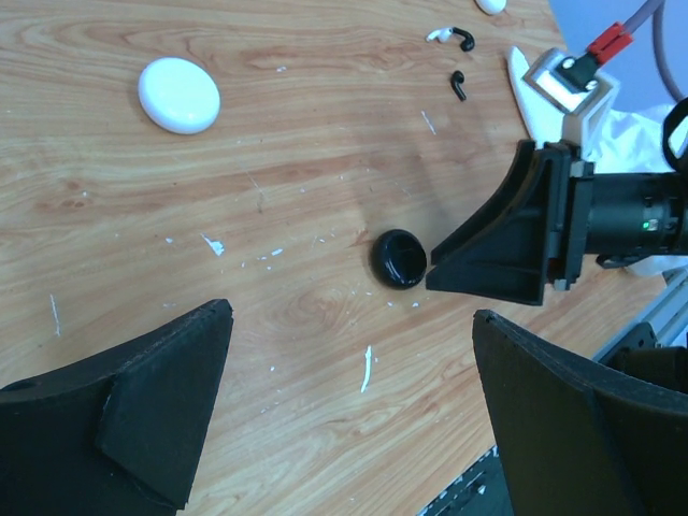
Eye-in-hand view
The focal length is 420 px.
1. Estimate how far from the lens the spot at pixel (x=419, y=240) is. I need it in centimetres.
Around 36.7 cm.
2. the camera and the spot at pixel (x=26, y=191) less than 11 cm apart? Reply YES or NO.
NO.
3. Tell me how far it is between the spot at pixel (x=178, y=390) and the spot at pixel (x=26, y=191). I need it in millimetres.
Around 185 mm.
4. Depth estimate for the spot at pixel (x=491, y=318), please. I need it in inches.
Around 5.1 in.
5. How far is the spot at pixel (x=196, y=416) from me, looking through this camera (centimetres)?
Around 12.0 cm.
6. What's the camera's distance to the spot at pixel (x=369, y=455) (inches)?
Around 11.5 in.
